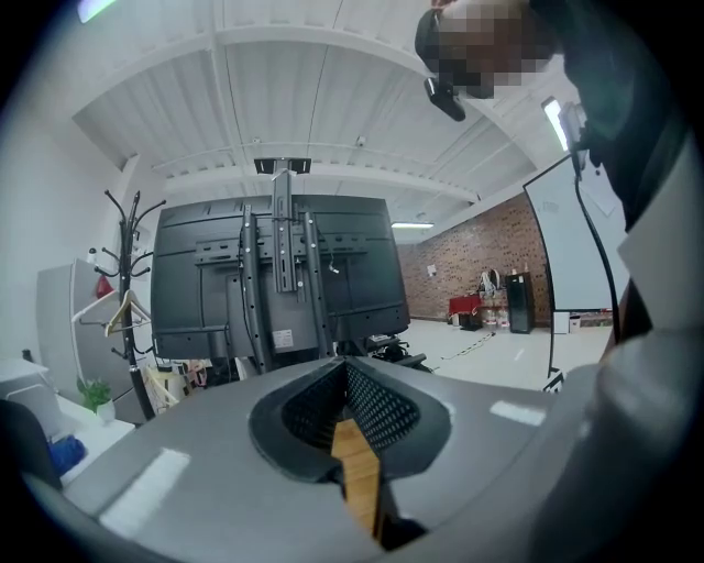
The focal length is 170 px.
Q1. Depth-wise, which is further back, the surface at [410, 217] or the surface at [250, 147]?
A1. surface at [410, 217]

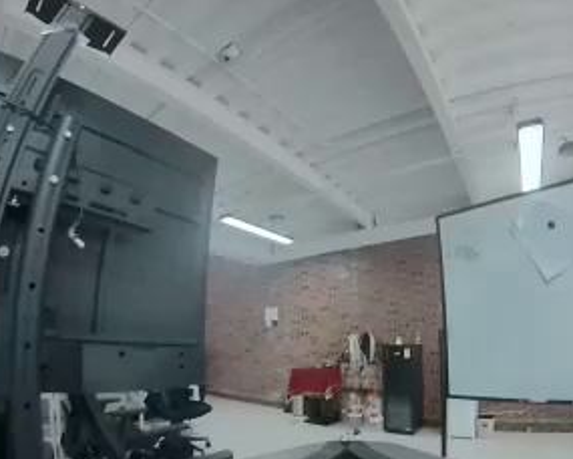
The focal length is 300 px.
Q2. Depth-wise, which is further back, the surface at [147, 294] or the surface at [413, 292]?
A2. surface at [413, 292]

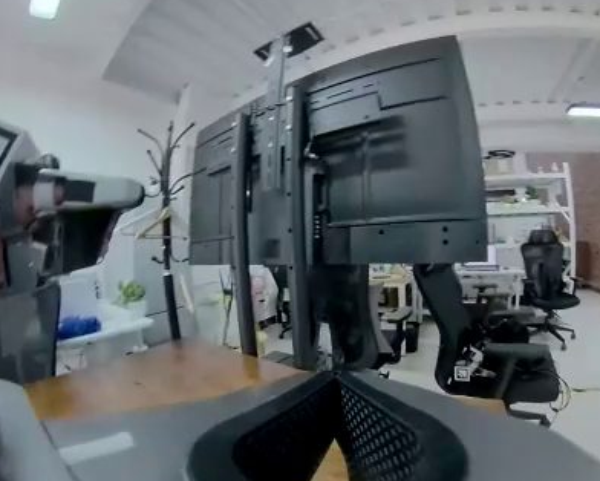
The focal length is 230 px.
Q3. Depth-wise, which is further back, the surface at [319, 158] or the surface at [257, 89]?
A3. surface at [257, 89]

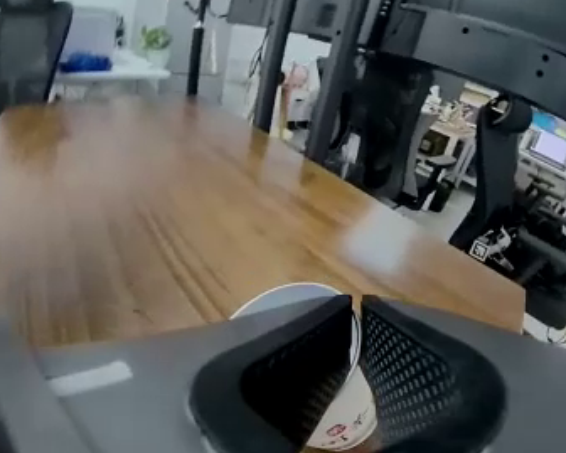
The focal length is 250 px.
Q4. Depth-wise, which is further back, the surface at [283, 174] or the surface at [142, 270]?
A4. surface at [283, 174]

